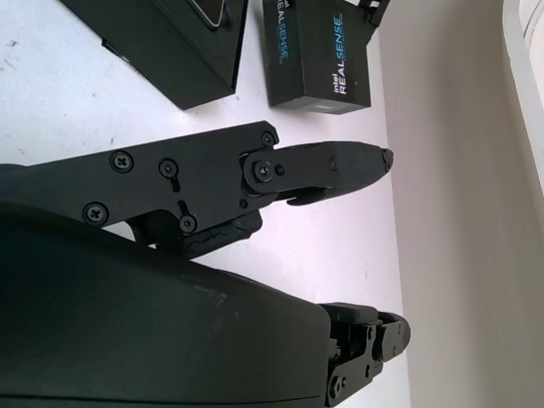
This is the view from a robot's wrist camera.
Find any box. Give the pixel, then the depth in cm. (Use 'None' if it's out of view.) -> (153,20), 17.9 centimeters
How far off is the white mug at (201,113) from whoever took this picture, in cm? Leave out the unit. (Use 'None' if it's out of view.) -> None
